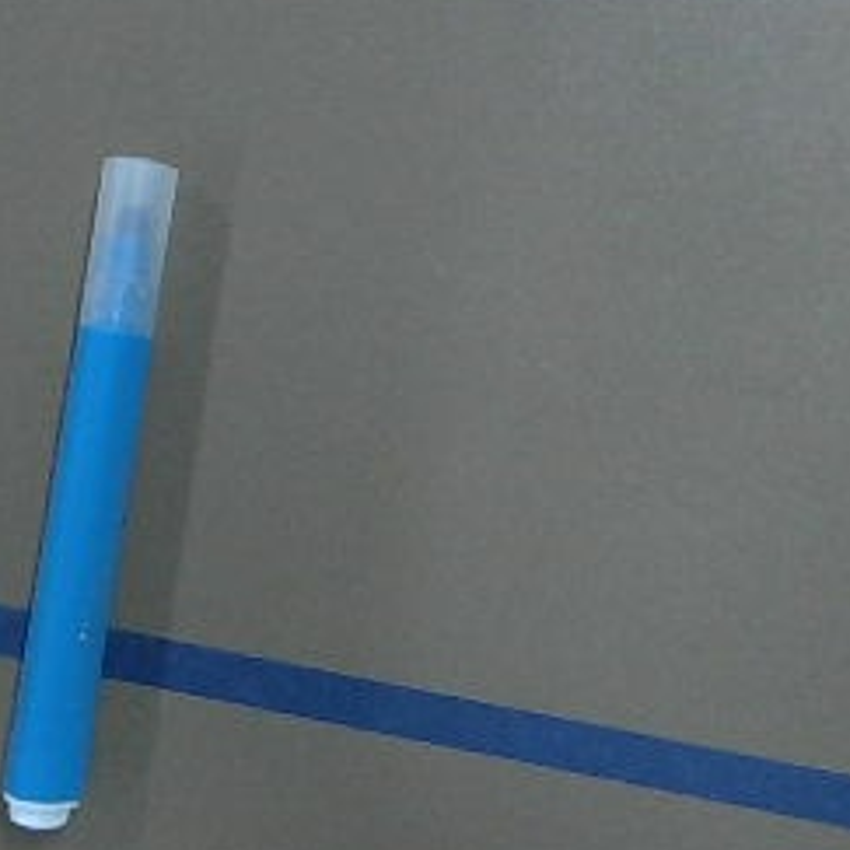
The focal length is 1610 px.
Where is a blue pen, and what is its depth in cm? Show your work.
Position in the image: (96, 449)
Endpoints: (37, 826), (145, 163)
Apparent size = sqrt((145 - 37)^2 + (826 - 163)^2) = 672 px
True size ≈ 13.2 cm
Depth = focal length * true size / apparent size = 1610 * 13.2 / 672 = 31.6 cm
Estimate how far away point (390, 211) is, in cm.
33.6
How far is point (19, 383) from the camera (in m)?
0.336
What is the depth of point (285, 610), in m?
0.328
